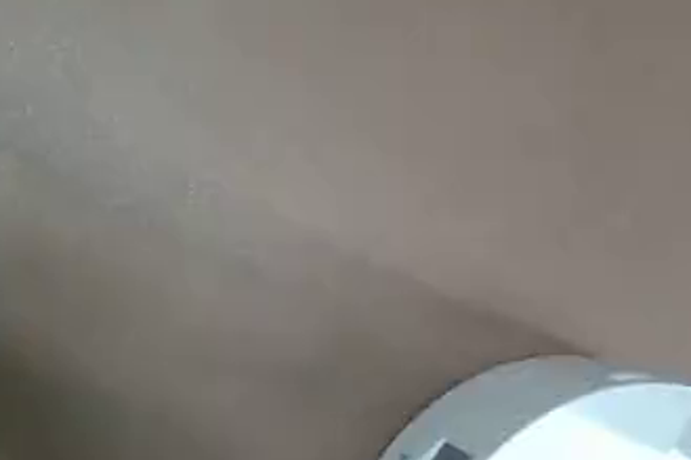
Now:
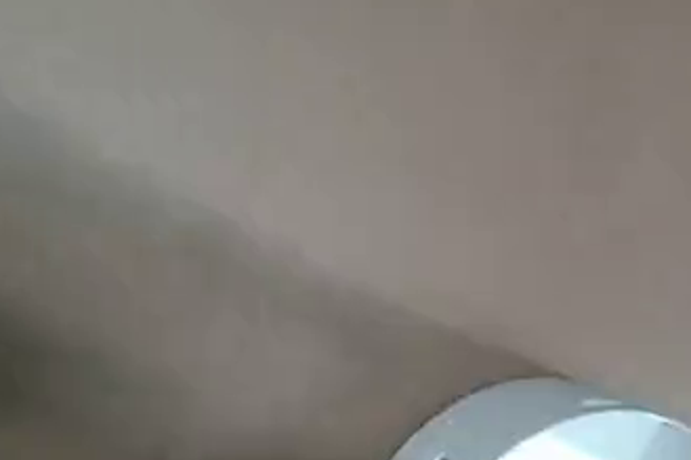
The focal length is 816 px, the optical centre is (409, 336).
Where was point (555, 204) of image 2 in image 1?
[573, 156]
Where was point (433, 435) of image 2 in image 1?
[436, 418]
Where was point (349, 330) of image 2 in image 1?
[336, 296]
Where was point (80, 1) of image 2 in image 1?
out of view
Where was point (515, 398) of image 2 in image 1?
[531, 374]
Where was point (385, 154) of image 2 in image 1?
[374, 92]
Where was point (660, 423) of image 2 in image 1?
out of view
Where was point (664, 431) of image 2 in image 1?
out of view
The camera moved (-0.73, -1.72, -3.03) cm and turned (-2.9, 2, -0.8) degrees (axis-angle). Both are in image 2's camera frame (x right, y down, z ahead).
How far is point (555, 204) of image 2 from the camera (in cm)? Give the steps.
Match in image 1: (573, 156)
Lens distortion: small
Without the rotation = (573, 156) rotated by (2.9, -2, 0.8) degrees = (548, 116)
Shift in y = 116 - 204 = -88 px
Pixels from centre = 116 - 336 = -220 px
Depth = (focal length * move down - pixels from centre * move ahead) / shift = (816 * (-1.72) - (-220) * (-3.03)) / (-88) = (-1403.52 - 666.6) / (-88) = -2070.12 / (-88) = 23.5 cm
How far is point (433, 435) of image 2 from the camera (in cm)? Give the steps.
Match in image 1: (436, 418)
Lens distortion: small
Without the rotation = (436, 418) rotated by (2.9, -2, 0.8) degrees = (407, 377)
Shift in y = 377 - 435 = -58 px
Pixels from centre = 377 - 336 = 41 px
Depth = (focal length * move down - pixels from centre * move ahead) / shift = (816 * (-1.72) - 41 * (-3.03)) / (-58) = (-1403.52 - (-124.23)) / (-58) = -1279.29 / (-58) = 22.1 cm
